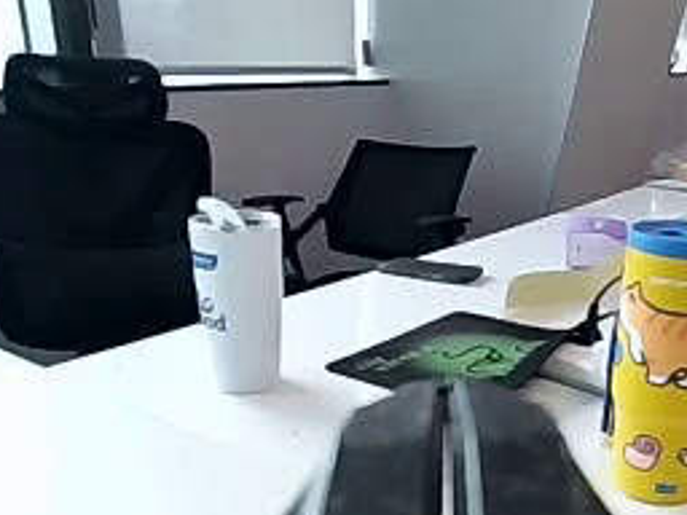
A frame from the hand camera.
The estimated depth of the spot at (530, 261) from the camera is 119.3 centimetres.
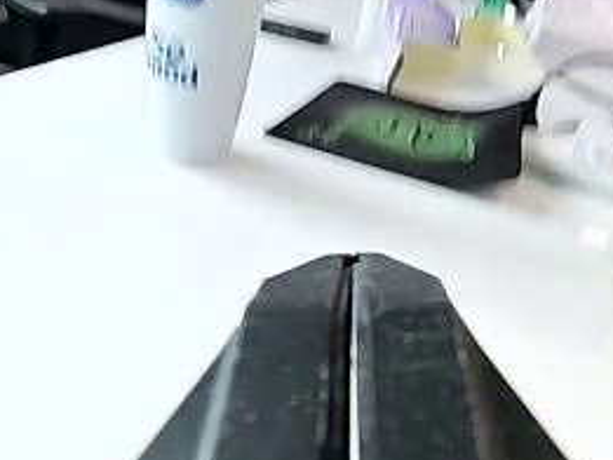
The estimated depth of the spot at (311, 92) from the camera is 78.0 centimetres.
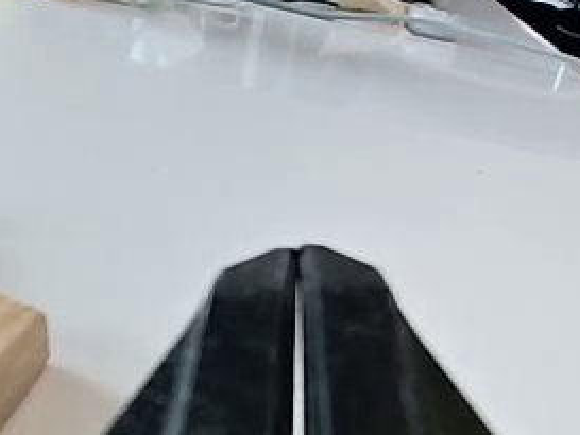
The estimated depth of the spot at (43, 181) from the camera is 24.8 centimetres.
